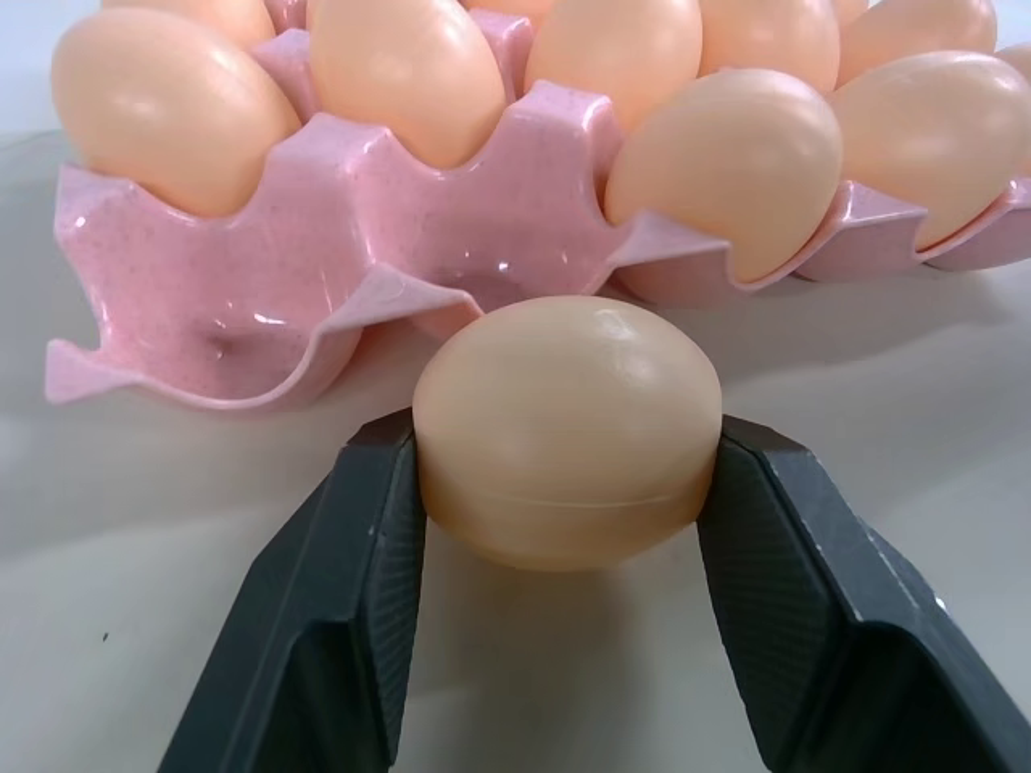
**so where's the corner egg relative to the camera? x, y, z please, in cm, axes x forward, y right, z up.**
(10.3, 3.6, 3.7)

